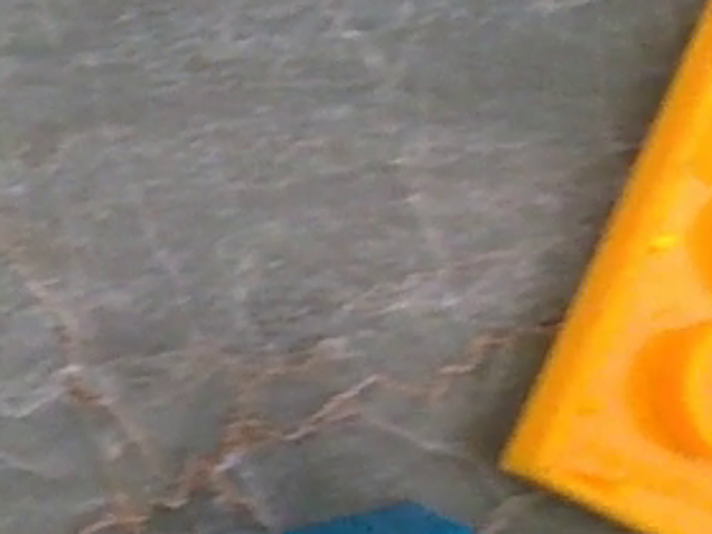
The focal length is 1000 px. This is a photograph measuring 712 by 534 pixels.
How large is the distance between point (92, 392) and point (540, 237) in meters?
0.05

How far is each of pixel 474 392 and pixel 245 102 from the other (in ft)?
0.12

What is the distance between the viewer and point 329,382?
10.0 centimetres

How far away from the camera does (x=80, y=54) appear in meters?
0.10

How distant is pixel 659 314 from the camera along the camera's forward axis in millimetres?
95

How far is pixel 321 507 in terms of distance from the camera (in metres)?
0.10

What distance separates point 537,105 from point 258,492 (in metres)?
0.05

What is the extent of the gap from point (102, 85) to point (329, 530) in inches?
1.94

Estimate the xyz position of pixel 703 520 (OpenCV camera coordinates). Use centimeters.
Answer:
(3.0, 2.3, 9.4)

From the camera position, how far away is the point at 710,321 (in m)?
0.10

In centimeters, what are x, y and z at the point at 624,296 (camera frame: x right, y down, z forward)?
(2.3, 0.3, 9.3)

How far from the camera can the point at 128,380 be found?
97mm

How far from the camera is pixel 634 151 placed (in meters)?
0.11

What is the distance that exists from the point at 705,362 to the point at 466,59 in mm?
38

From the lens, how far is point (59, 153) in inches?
3.86

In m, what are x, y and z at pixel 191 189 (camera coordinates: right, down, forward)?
(-0.017, -0.008, 0.100)

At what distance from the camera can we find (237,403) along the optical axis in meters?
0.10
